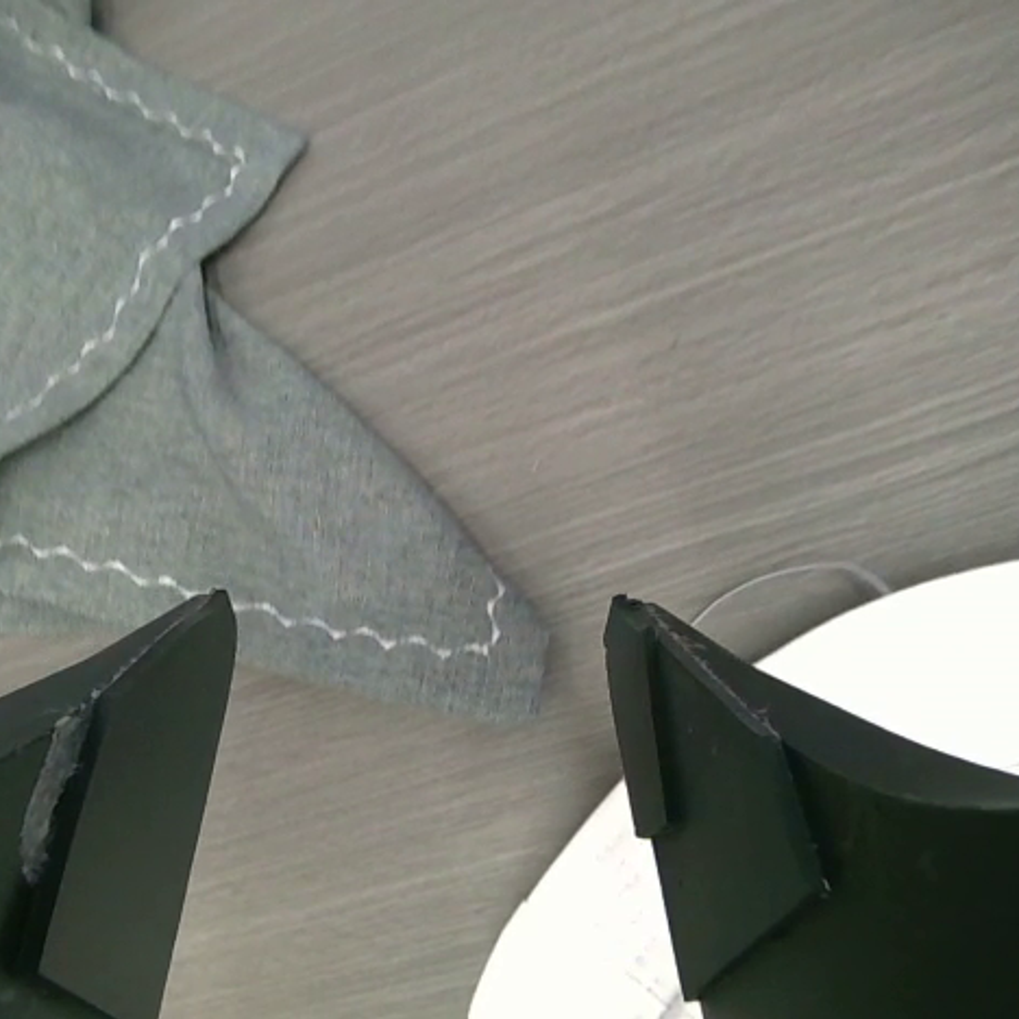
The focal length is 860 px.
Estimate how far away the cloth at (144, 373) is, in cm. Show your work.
True span ≈ 24.7 cm
Endpoints: (109, 624), (185, 83)
Span in pixels = √((185 − 109)² + (624 − 83)²) = 546 px
Depth = focal length × true span ÷ span in pixels = 860 × 24.7 ÷ 546 = 38.9 cm
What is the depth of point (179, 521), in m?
0.343
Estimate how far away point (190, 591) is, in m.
0.336
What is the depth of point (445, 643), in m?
0.287
